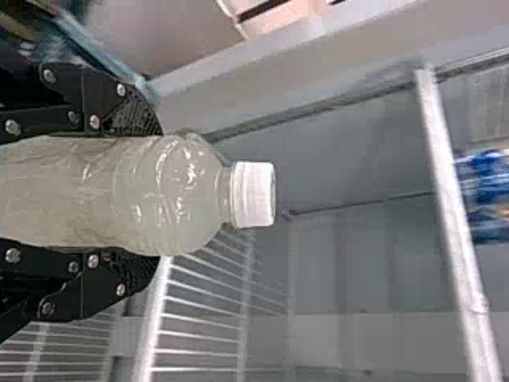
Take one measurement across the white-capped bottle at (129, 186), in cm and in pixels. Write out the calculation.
Physical size ≈ 4.9 cm
Edge pixels: (128, 137), (132, 252)
Size in the image = √((132 - 128)² + (252 - 137)²) = 115 px
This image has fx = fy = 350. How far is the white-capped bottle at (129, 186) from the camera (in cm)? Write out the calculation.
Distance = focal length · physical size / size in the image = 350 · 4.9 / 115 = 14.9 cm
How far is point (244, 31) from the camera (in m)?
1.248
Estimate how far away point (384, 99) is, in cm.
38.9
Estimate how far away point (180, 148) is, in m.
0.150
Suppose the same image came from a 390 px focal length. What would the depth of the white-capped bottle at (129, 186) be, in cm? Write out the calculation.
Distance = focal length · physical size / size in the image = 390 · 4.9 / 115 = 16.6 cm
